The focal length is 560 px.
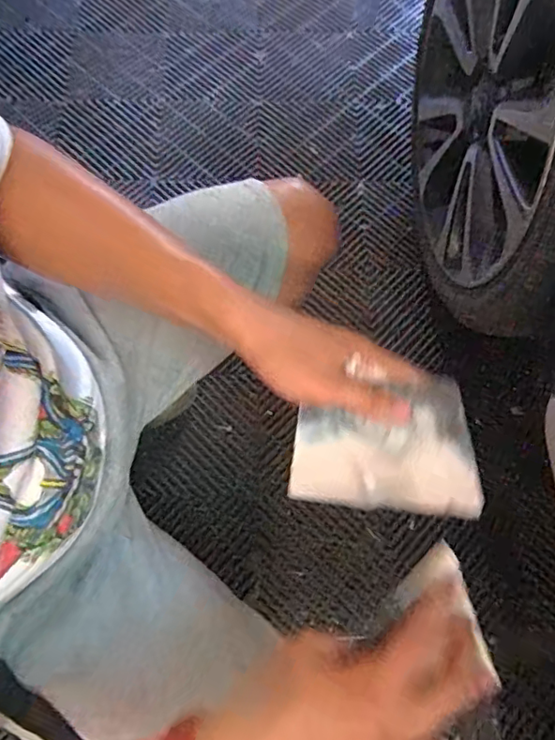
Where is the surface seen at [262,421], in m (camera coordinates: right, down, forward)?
(-0.025, 0.085, 0.926)

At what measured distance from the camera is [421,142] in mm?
999

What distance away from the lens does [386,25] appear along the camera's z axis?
123.6 cm

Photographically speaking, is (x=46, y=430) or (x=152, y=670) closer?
(x=46, y=430)

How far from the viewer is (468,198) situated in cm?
80.9

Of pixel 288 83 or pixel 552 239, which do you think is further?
pixel 288 83

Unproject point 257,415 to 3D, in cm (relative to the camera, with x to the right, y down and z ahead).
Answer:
(-3.3, 7.4, 92.8)

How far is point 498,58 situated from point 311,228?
353 mm

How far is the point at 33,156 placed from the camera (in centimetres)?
41.6

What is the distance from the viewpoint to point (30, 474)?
0.413m

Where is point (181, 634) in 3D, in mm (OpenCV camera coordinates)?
(-86, 239, 511)

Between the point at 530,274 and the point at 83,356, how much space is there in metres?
0.537

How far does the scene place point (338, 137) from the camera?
1.141m

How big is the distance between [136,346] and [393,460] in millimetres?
306

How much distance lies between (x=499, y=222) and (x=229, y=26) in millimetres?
853

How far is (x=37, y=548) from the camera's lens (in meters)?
0.443

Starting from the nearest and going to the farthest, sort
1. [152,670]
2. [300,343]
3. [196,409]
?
[300,343] → [152,670] → [196,409]

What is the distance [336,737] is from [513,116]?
27.01 inches

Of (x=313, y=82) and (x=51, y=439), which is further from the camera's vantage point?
(x=313, y=82)

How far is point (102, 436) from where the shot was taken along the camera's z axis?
1.712 feet

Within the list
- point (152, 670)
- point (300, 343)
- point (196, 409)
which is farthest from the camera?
point (196, 409)

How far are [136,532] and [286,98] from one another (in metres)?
0.958

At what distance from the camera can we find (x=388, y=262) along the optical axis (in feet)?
3.304
